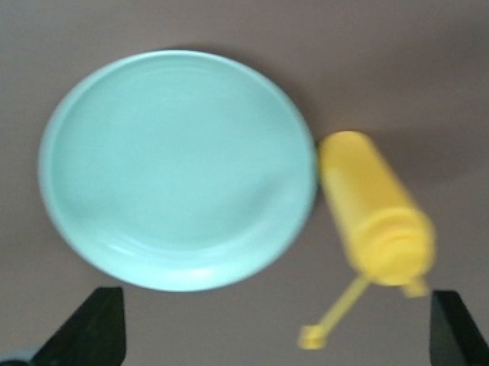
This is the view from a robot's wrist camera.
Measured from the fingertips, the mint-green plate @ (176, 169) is 11 in away.
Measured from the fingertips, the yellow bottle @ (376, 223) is 6 in away.
